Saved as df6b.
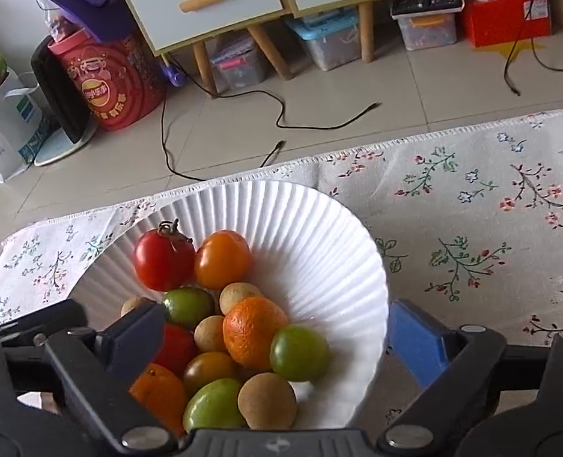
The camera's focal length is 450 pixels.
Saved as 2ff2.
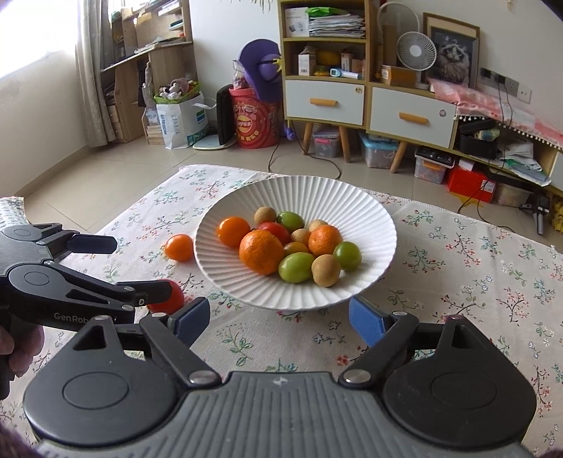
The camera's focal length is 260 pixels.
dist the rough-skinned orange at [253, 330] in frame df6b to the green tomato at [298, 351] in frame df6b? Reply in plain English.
1.1 in
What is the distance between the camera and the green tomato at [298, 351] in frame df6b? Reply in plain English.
Maybe 7.6 in.
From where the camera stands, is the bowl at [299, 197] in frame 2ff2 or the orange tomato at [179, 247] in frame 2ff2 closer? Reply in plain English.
The orange tomato is the nearer one.
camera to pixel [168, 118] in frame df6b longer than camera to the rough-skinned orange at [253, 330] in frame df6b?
Yes
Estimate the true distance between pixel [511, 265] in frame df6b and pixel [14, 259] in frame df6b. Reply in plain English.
They're about 17.9 in apart.
